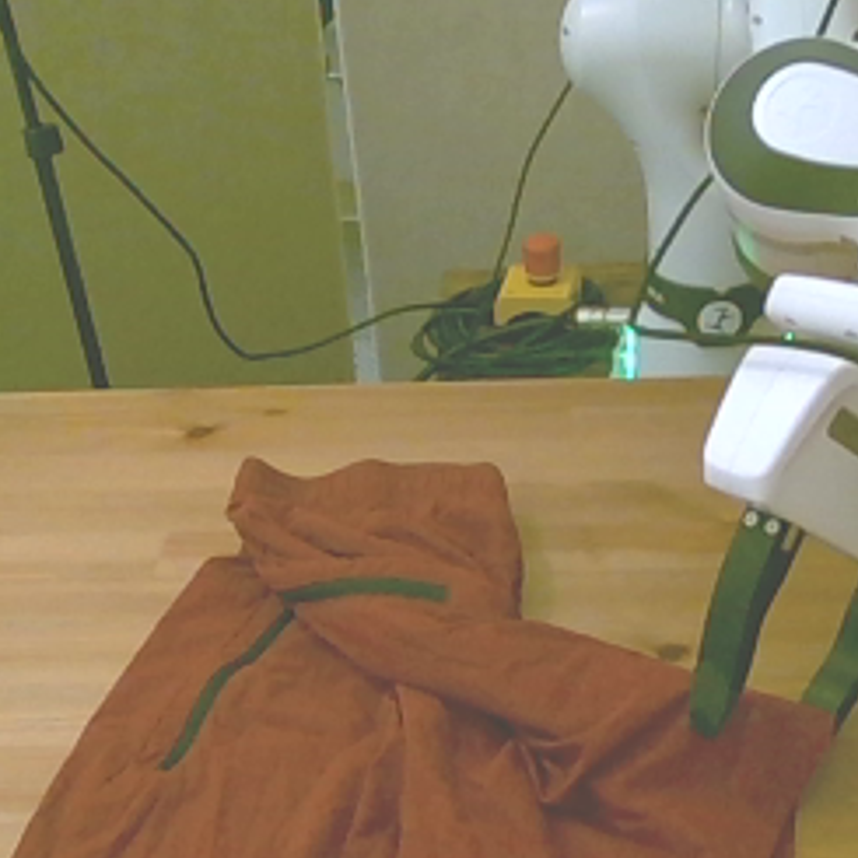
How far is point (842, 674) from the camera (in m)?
0.664
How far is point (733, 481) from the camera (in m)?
0.572
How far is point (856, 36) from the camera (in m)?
0.749
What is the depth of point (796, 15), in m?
0.752
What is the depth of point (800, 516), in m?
0.586
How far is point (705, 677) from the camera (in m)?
0.608
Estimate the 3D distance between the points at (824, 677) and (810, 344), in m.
0.181
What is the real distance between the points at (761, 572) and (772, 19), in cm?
34.0
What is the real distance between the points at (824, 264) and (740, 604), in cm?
19.4
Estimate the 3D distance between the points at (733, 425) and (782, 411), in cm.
2.3
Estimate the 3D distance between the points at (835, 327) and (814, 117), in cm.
10.9
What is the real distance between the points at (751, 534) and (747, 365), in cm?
7.3
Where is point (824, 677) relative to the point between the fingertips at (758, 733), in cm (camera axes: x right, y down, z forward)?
3.8, -2.2, 3.1
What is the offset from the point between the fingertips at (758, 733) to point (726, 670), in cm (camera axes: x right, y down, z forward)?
-2.1, -3.5, -3.9
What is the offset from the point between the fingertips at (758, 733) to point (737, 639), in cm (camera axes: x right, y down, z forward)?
-1.7, -4.9, -4.1
